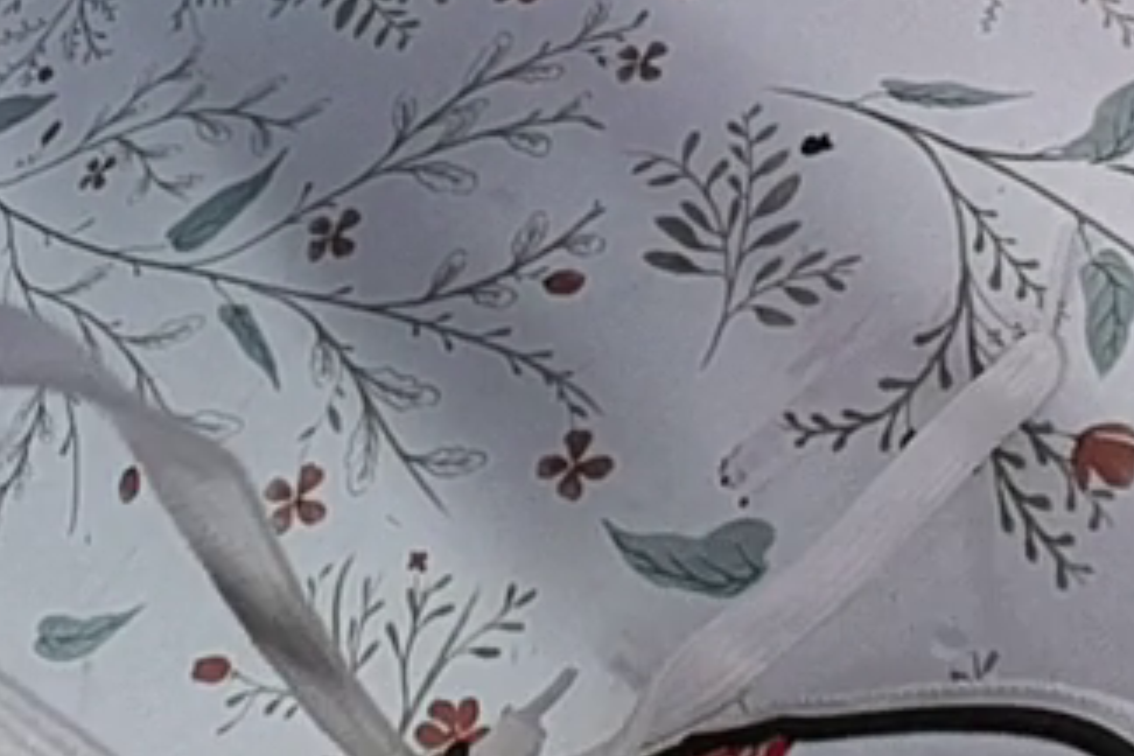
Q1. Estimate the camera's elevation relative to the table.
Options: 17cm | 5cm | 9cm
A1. 17cm

